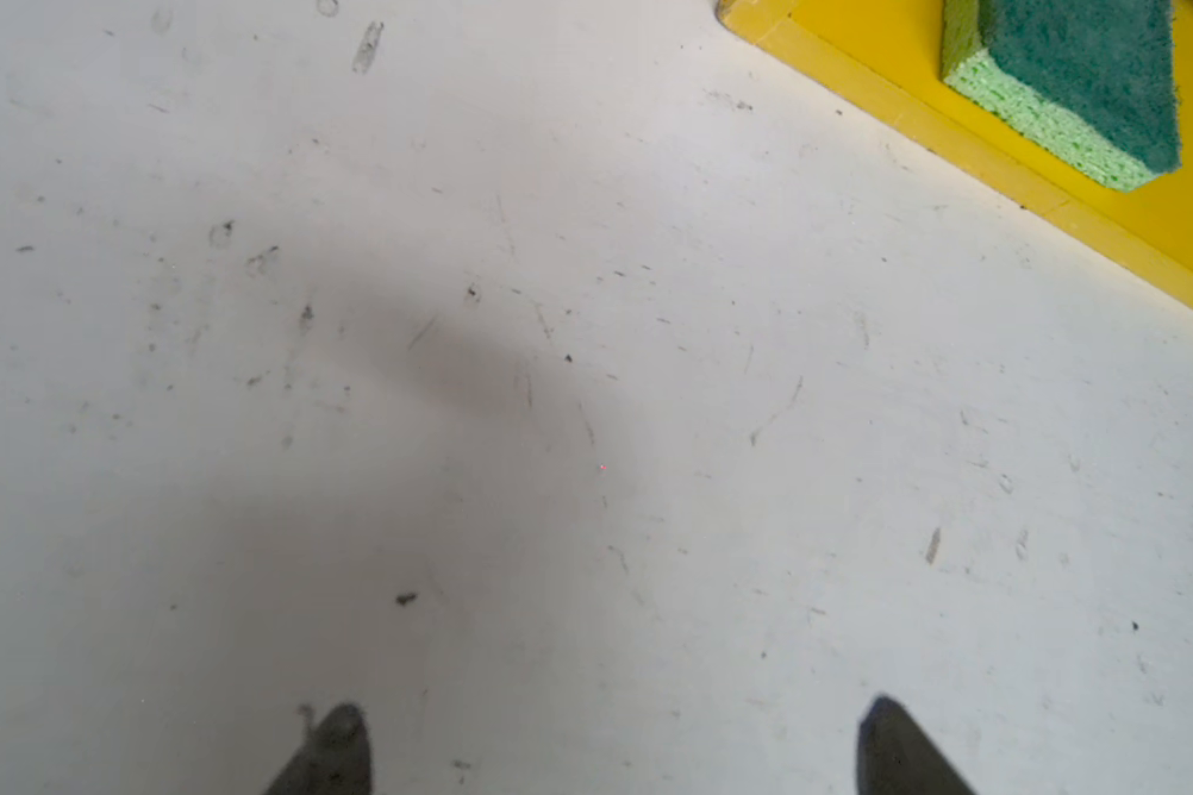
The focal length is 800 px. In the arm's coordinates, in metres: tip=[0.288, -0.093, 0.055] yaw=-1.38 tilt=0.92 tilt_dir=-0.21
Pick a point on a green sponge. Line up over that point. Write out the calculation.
Green sponge: pixel (1056, 19)
Going straight down, the gripper lands at: (489, 694)
Offset right in the picture ≈ 0.133 m
Offset up in the picture ≈ 0.144 m
Picture right, in the arm's axes = (cos(yaw), sin(yaw)) = (cos(-1.38), sin(-1.38)) = (0.190, -0.982)
Picture up, in the arm's axes = (-sin(yaw), cos(yaw)) = (0.982, 0.190)
Move = offset right · picture right + offset up · picture up = 0.133 · (0.190, -0.982) + 0.144 · (0.982, 0.190) = (0.167, -0.103) m
New position = tip + move = (0.288, -0.093) + (0.167, -0.103) = (0.455, -0.196) m
Length of the move = √(0.167² + (-0.103)²) = 0.196 m
Lined up to begin with (within 0.02 m)? 0.196 ≥ 0.02, so no
